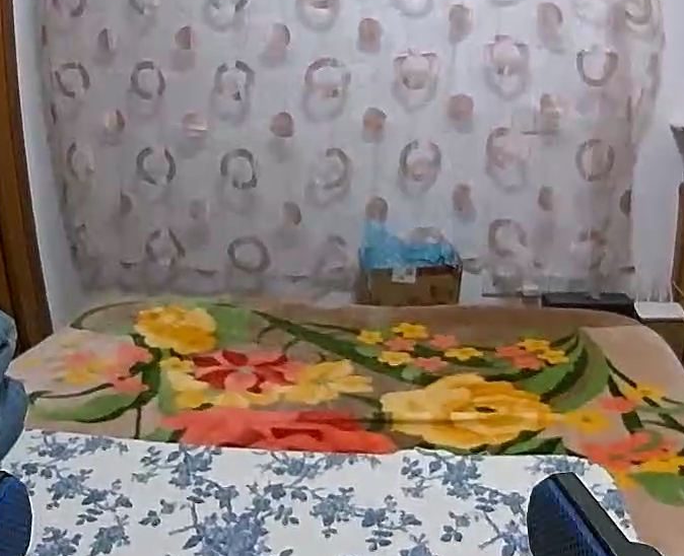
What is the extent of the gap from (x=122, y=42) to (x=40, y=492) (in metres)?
2.07

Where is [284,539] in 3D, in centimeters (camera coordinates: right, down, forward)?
(-3.6, 17.3, 39.5)

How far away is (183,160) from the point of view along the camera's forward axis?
223.0 cm

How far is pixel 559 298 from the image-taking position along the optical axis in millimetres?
2083

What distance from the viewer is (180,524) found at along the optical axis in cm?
40.8

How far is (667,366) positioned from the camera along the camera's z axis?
1.22 metres

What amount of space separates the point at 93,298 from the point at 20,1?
125.4cm

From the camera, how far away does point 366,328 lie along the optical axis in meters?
1.43

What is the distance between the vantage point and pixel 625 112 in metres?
1.96

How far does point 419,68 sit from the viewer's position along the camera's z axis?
6.749ft

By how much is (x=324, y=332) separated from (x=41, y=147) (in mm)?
1548

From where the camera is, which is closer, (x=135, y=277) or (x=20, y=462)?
(x=20, y=462)

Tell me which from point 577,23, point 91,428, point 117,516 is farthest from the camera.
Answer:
point 577,23

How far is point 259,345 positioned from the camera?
4.411ft

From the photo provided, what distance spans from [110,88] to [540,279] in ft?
5.60

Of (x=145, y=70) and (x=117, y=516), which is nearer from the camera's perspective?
(x=117, y=516)

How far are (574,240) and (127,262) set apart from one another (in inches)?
65.64

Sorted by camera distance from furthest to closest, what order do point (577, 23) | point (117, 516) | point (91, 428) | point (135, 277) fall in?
point (135, 277) > point (577, 23) > point (91, 428) > point (117, 516)

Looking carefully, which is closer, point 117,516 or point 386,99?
point 117,516

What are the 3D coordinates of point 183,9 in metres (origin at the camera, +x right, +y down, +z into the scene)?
(-0.546, -0.968, 2.079)

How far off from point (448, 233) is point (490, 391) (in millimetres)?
1104

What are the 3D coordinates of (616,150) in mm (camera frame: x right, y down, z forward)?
(944, -438, 2003)

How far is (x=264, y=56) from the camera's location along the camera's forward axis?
2104 millimetres
